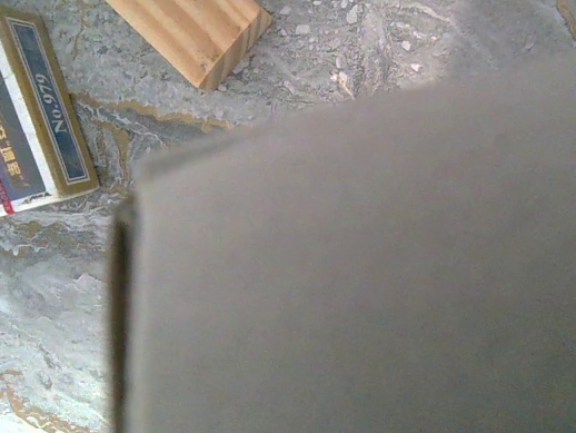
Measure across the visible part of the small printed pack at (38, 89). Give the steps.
True span ≈ 6.1 cm
Edges: (38, 17), (38, 207)
Span in the image = 207 − 17 = 190 px
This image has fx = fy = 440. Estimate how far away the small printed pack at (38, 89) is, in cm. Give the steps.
Distance = focal length × true span ÷ span in the image = 440 × 6.1 ÷ 190 = 14.1 cm
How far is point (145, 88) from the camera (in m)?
0.142
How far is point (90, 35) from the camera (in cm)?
14.0
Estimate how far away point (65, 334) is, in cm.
16.5
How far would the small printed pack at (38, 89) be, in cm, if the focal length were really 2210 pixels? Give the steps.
Distance = focal length × true span ÷ span in the image = 2210 × 6.1 ÷ 190 = 71.0 cm
